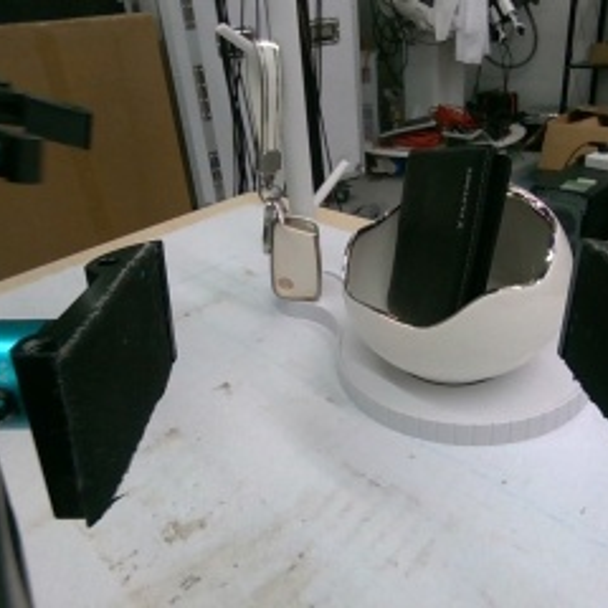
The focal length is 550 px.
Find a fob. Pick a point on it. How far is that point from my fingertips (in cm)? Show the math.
Where the fingertips would meet: at (367, 345), depth ~ 11.2 cm
Fob: at (295, 254), depth ~ 42.8 cm
Ahead = object depth - fingertip depth = 42.8 - 11.2 = 31.6 cm
Right of the fingertips ~ -3.0 cm
Down from the fingertips ~ -4.7 cm
Distance = sqrt(ahead**2 + right**2 + down**2) = sqrt(31.6**2 + (-3.0)**2 + (-4.7)**2) = 32.1 cm
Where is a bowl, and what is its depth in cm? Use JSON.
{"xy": [457, 320], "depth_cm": 27.5}
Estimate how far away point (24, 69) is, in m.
1.601
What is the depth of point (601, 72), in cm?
291.9
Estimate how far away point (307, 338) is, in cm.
41.4
